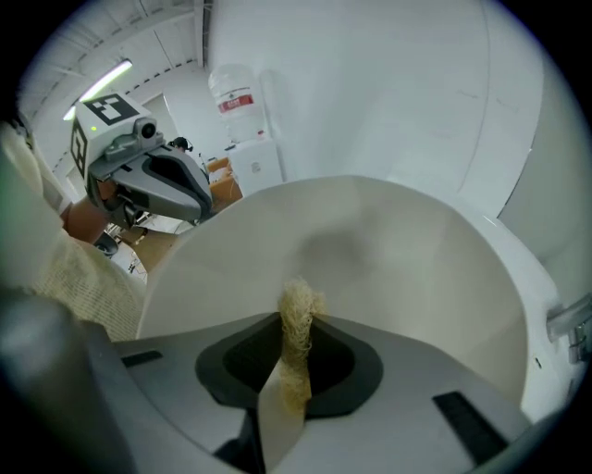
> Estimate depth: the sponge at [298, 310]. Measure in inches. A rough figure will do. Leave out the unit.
4
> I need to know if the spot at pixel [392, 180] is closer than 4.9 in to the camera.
no
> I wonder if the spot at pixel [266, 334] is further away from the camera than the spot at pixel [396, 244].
no
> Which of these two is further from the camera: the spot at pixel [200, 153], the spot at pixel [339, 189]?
spot at pixel [200, 153]
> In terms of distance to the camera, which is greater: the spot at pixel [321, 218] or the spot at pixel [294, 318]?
spot at pixel [321, 218]
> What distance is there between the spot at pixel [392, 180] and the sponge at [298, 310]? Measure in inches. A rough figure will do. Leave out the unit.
13
